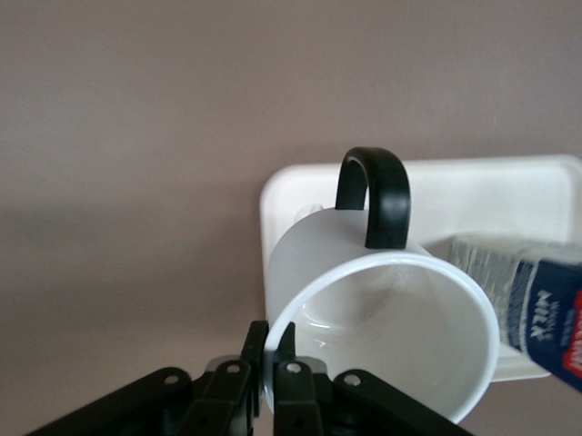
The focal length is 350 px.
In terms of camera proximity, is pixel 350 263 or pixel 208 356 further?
pixel 208 356

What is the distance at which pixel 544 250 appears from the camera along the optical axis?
233 millimetres

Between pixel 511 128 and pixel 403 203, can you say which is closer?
pixel 403 203

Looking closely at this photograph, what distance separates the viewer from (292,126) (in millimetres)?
304

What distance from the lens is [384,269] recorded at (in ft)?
0.690

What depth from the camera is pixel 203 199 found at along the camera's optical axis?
0.307 meters

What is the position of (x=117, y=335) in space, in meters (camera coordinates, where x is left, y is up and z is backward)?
(0.161, -0.104, -0.320)

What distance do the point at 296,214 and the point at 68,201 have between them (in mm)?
194

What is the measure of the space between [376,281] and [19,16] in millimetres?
331

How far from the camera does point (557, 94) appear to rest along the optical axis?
32.1 cm

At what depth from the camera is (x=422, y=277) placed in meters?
0.181

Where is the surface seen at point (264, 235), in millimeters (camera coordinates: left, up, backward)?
(26, -12, -313)

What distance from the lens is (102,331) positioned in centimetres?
31.8

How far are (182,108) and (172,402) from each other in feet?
0.808

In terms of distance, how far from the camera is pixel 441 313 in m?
0.167

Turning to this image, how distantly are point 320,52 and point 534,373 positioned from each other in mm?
380

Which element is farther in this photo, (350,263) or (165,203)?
(165,203)

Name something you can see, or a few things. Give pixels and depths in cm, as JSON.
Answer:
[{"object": "cup", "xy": [381, 318], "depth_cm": 21.3}]
